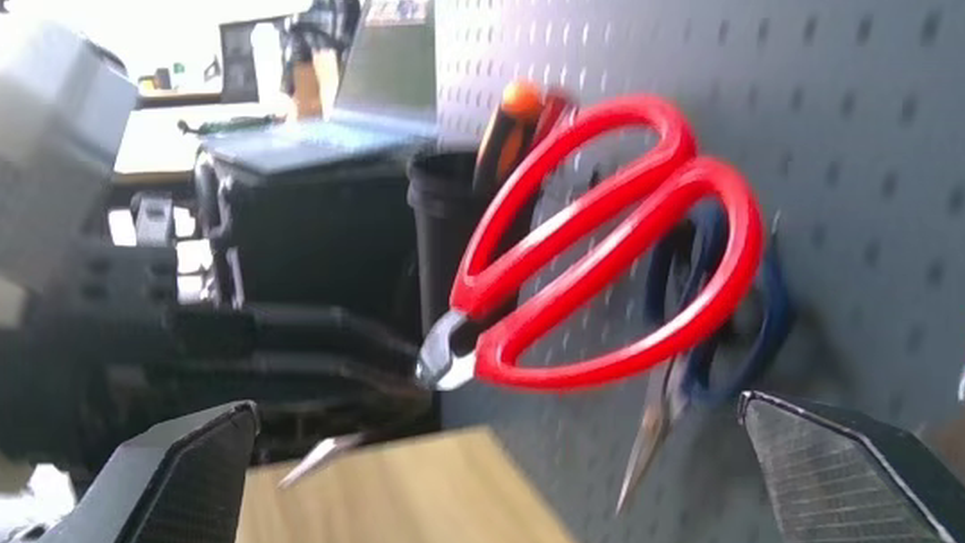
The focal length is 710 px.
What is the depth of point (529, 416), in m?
0.551
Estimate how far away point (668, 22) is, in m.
0.319
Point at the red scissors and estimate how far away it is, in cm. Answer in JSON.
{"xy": [668, 178], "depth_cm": 18.9}
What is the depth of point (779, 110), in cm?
26.3
